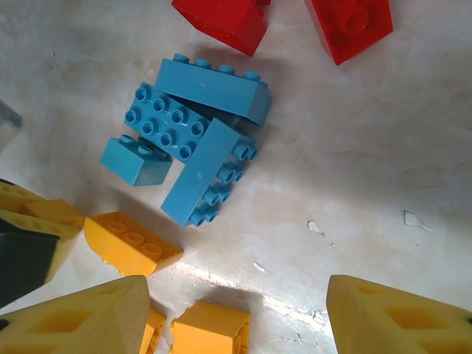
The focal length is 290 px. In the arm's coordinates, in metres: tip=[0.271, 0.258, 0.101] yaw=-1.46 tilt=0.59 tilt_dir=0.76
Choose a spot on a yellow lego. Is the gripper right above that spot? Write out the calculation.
Yellow lego: at (209, 328)
Spot straight below the gripper: (293, 239)
Offset right in the image ≈ -0.043 m
Offset up in the image ≈ -0.051 m
Image right, in the arm's axes = (cos(yaw), sin(yaw)) = (cos(-1.46), sin(-1.46)) = (0.111, -0.994)
Image up, in the arm's axes = (-sin(yaw), cos(yaw)) = (0.994, 0.111)
Move = offset right × image right + offset up × image up = -0.043 × (0.111, -0.994) + (-0.051) × (0.994, 0.111) = (-0.055, 0.037) m
Target = tip + move = (0.271, 0.258) + (-0.055, 0.037) = (0.216, 0.295) m
Distance to move = √((-0.055)² + 0.037²) = 0.066 m
Lined up (within 0.02 m)? 0.066 ≥ 0.02, so no
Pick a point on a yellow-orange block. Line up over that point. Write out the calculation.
Yellow-orange block: at (125, 245)
Spot straight below the gripper: (293, 239)
Offset right in the image ≈ -0.099 m
Offset up in the image ≈ -0.005 m
Image right, in the arm's axes = (cos(yaw), sin(yaw)) = (cos(-1.46), sin(-1.46)) = (0.111, -0.994)
Image up, in the arm's axes = (-sin(yaw), cos(yaw)) = (0.994, 0.111)
Move = offset right × image right + offset up × image up = -0.099 × (0.111, -0.994) + (-0.005) × (0.994, 0.111) = (-0.016, 0.098) m
Target = tip + move = (0.271, 0.258) + (-0.016, 0.098) = (0.255, 0.356) m
Distance to move = √((-0.016)² + 0.098²) = 0.099 m
Lined up already (within 0.02 m)? 0.099 ≥ 0.02, so no
